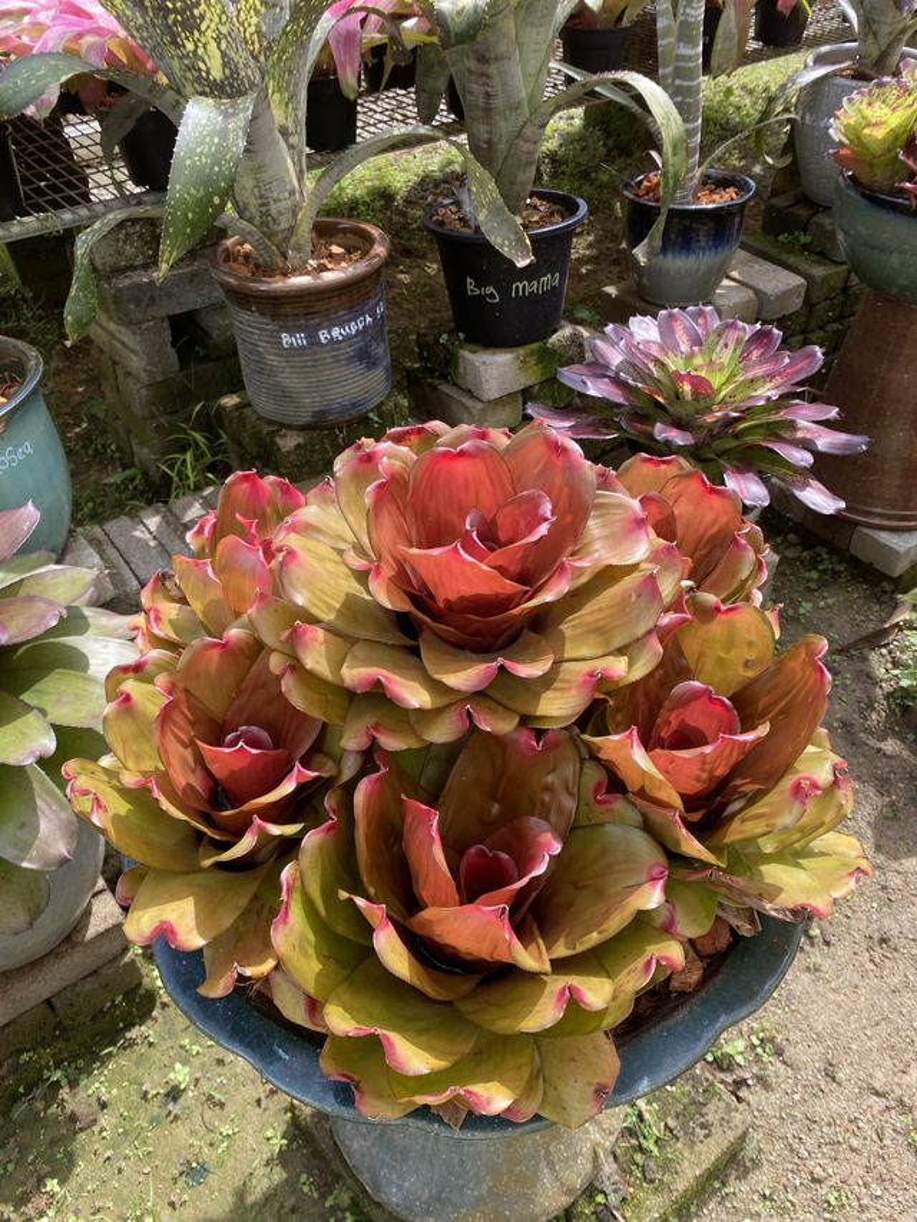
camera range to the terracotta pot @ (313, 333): 1.61 m
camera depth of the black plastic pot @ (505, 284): 1.70 m
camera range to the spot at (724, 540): 0.94 m
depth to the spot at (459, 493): 0.83 m
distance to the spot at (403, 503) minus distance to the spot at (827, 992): -0.63 m
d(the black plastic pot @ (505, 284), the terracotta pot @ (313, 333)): 0.27 m
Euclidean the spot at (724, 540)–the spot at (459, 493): 0.22 m
